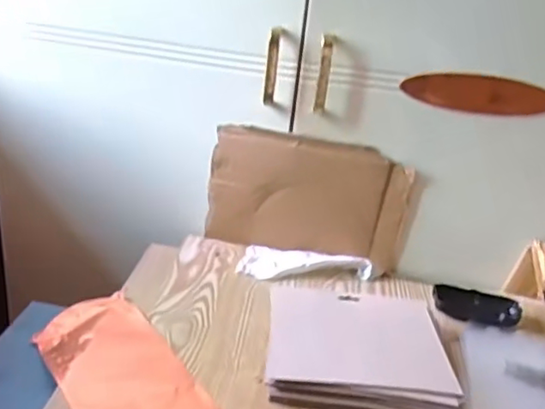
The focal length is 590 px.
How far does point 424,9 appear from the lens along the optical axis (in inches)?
38.26

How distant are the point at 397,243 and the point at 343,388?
0.316 meters

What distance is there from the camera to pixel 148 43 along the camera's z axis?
2.886ft

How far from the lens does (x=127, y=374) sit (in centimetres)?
62.3

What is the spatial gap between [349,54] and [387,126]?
113mm

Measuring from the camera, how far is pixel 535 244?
841 millimetres

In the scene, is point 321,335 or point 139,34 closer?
point 321,335

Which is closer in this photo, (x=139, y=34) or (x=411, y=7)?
(x=139, y=34)

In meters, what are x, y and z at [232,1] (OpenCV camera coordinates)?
(-0.058, -0.289, 0.847)

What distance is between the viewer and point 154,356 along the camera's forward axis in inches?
25.66

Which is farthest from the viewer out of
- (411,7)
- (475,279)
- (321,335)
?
(411,7)

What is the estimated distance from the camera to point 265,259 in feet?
2.826

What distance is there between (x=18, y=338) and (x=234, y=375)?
25.4 centimetres

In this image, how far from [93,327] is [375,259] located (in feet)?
1.341

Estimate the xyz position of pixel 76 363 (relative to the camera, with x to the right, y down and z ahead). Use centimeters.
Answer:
(-21.1, 17.3, 63.3)

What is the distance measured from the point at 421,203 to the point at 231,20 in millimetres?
381

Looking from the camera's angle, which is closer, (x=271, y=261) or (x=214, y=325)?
(x=214, y=325)

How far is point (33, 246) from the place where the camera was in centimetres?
100.1

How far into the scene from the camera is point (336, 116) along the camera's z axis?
0.813 meters

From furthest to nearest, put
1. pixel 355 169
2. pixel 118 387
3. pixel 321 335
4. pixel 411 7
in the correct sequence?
pixel 411 7, pixel 355 169, pixel 321 335, pixel 118 387

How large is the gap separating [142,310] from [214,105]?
0.336m

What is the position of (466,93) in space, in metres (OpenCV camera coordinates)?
(0.253, -0.146, 0.786)

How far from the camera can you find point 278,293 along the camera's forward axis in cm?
73.4
